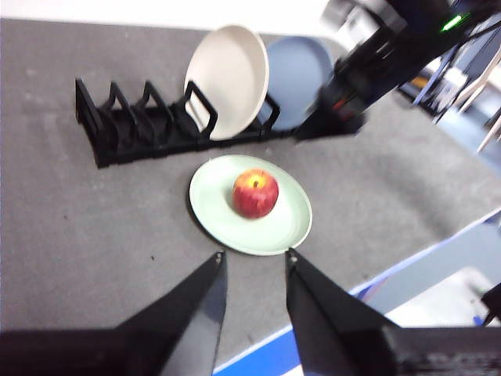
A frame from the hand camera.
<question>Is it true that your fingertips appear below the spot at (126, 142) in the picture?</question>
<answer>Yes.</answer>
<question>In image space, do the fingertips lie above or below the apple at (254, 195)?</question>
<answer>The fingertips appear below the apple at (254, 195) in the image.</answer>
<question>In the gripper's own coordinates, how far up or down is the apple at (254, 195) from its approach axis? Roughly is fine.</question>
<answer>In the gripper frame, the vertical correction needed to align with the apple at (254, 195) is 12 centimeters down.</answer>
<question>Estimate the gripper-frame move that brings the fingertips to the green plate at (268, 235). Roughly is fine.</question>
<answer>Go 2 centimeters to the right, 18 centimeters down and 37 centimeters forward.</answer>
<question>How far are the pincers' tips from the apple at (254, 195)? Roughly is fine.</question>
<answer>About 38 centimeters.</answer>
